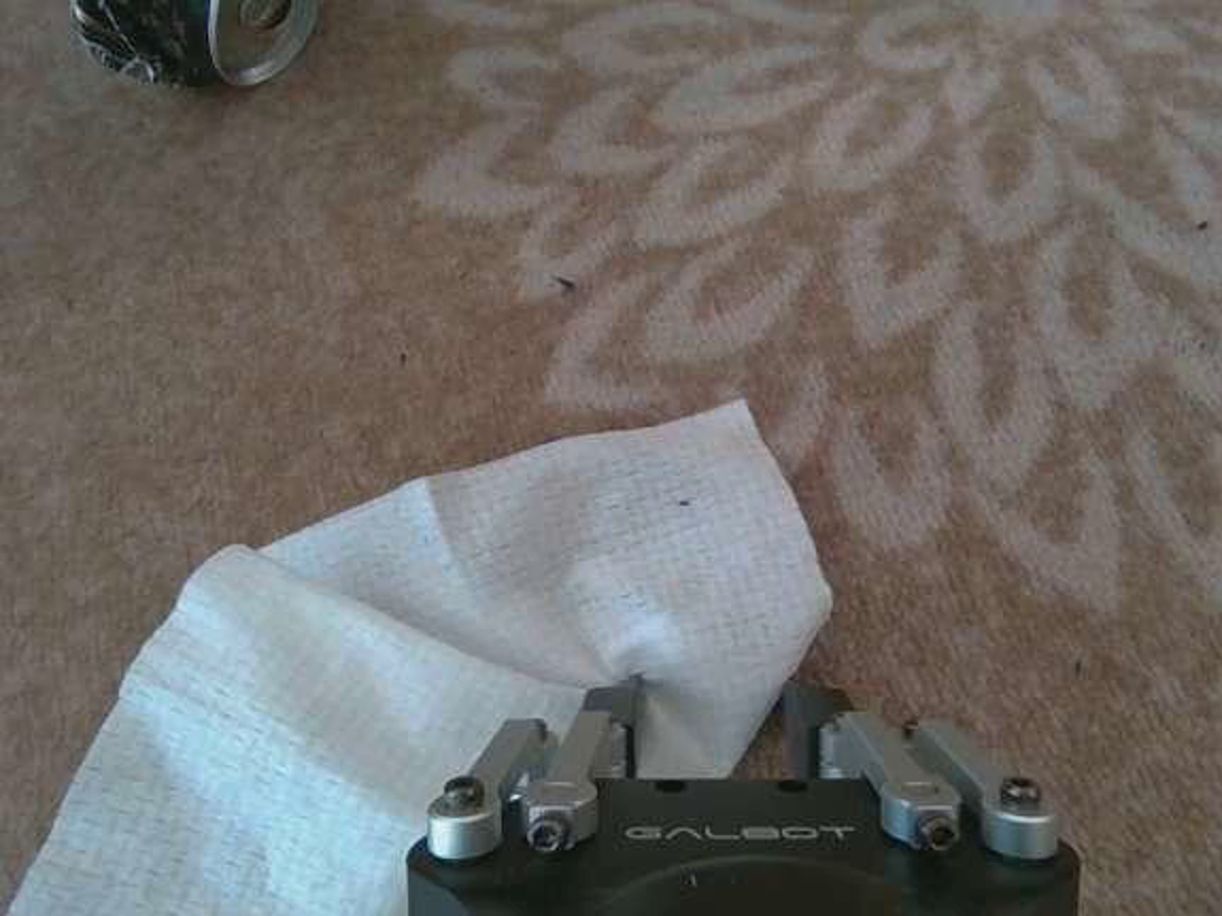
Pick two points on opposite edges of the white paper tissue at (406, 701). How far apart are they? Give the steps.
Actual span ≈ 20.8 cm
Opposite edges: (44, 847), (809, 540)
Apparent span = √((809 − 44)² + (847 − 540)²) = 824 px
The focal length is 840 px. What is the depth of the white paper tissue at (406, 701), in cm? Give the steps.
Distance from the camera = focal length × actual span ÷ apparent span = 840 × 20.8 ÷ 824 = 21.2 cm
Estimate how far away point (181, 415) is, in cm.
26.8
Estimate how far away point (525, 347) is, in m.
0.27
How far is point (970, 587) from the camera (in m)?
0.23
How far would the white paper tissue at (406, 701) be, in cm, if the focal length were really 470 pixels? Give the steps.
Distance from the camera = focal length × actual span ÷ apparent span = 470 × 20.8 ÷ 824 = 11.9 cm
